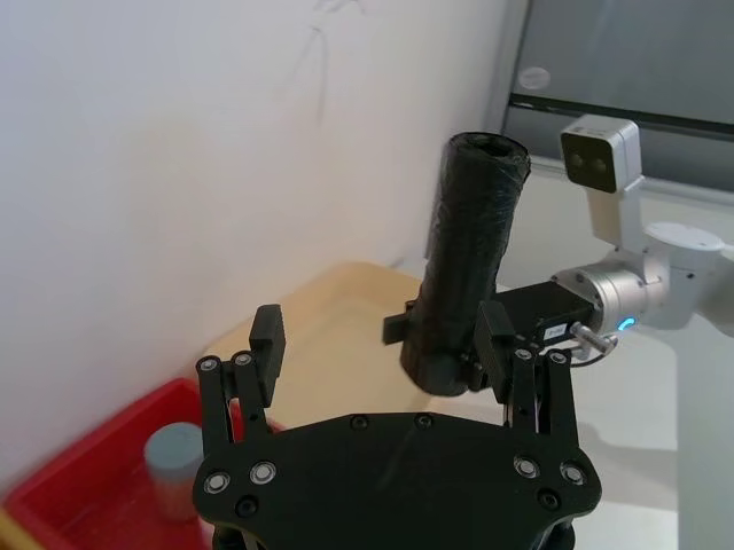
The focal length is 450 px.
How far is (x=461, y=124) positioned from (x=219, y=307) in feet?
2.589

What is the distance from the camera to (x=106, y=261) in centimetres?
38.5

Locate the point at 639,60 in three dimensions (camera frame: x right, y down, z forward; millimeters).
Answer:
(711, -563, 1160)

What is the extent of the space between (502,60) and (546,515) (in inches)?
52.41

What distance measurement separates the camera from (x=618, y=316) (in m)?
0.323

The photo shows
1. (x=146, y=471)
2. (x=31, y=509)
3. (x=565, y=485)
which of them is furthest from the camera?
(x=146, y=471)

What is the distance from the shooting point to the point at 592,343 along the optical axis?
0.305 m

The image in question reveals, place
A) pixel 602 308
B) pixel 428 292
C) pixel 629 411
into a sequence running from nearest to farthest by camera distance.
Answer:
pixel 428 292 → pixel 602 308 → pixel 629 411

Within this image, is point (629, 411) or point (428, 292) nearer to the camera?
point (428, 292)

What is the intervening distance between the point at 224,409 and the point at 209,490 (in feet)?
0.122

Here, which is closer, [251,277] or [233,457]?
[233,457]

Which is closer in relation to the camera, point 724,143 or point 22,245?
point 22,245

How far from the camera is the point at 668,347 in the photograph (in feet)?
2.759

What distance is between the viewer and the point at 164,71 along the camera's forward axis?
14.66 inches

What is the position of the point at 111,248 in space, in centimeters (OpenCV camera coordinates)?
(-21.9, -2.5, 38.7)

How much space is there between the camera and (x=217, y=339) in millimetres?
552

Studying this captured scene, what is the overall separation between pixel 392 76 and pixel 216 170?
38.4 cm

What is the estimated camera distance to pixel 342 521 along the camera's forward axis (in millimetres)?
98

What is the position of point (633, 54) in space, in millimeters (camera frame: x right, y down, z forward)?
(696, -578, 1160)

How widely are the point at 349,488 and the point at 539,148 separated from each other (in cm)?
143.2

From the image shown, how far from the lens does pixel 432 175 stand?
103.1cm

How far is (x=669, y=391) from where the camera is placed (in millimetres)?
730

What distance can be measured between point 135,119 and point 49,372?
8.69 inches
